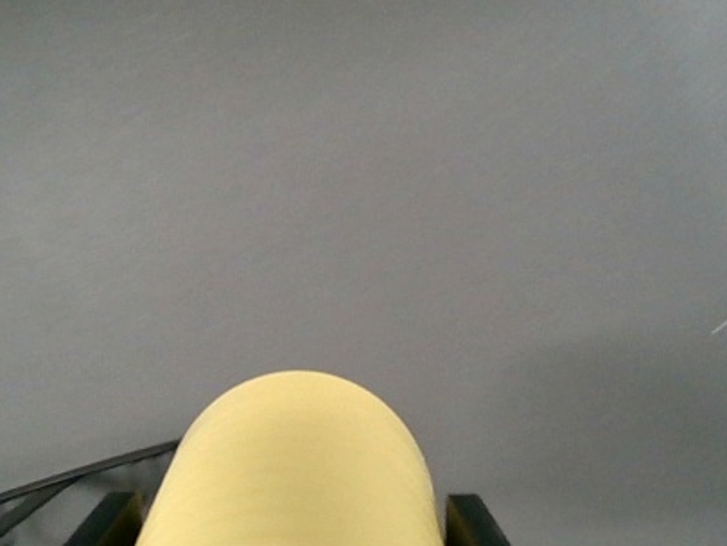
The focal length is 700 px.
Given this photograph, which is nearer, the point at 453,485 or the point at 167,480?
the point at 167,480

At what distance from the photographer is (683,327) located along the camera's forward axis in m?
0.31

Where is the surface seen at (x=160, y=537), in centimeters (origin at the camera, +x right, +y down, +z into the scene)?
(-3.4, 4.4, 11.3)

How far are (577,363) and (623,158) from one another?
9.3cm

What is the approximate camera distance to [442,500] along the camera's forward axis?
328 millimetres

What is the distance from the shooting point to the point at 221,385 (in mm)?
335

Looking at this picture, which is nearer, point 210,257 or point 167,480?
point 167,480

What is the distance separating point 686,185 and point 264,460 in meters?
0.25

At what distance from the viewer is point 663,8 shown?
306 mm

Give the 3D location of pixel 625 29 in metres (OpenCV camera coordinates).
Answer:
(0.113, -0.106, 0.308)

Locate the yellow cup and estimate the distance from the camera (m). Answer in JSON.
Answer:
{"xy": [286, 532], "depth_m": 0.107}

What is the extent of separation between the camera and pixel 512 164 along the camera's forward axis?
0.32m

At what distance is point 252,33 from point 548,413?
223 millimetres

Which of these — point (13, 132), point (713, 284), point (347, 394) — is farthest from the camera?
point (13, 132)

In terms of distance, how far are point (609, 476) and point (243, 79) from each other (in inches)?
9.83

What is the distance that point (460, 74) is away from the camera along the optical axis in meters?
0.32

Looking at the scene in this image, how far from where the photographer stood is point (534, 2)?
0.31 meters

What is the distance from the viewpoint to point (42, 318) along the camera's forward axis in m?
0.34
